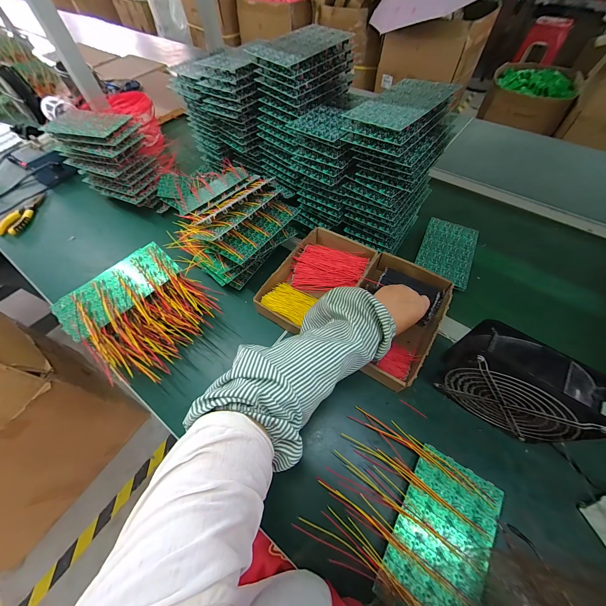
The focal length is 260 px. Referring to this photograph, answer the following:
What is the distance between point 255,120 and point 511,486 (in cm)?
78.7

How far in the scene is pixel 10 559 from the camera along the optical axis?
73.8 cm

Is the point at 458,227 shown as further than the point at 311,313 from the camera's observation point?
Yes

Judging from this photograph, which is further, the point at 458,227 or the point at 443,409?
the point at 458,227

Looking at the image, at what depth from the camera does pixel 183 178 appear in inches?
27.23

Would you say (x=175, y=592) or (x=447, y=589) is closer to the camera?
(x=175, y=592)

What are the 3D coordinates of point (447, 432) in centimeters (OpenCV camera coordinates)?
(22.0, 19.7, 39.3)

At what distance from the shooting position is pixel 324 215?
1.838ft

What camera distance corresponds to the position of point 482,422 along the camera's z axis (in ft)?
1.294

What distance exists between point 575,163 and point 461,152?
16.66 inches

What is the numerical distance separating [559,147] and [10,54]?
200.6 cm

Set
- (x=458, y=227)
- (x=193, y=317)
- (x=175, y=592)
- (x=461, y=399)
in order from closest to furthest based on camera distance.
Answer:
(x=175, y=592) < (x=461, y=399) < (x=193, y=317) < (x=458, y=227)

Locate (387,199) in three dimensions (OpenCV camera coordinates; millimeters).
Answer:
(152, -185, 464)

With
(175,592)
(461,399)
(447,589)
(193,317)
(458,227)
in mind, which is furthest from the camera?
(458,227)

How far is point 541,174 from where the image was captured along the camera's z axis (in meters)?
0.784

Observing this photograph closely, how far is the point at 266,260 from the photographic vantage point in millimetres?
571

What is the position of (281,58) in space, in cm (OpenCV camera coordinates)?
(-3.6, -40.5, 42.8)

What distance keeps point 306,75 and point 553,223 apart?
28.38 inches

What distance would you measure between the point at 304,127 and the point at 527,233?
73.2 centimetres

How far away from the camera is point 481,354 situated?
0.306 m

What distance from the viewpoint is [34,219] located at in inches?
26.69

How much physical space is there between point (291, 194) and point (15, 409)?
84.8cm

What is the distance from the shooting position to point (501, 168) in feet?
3.013
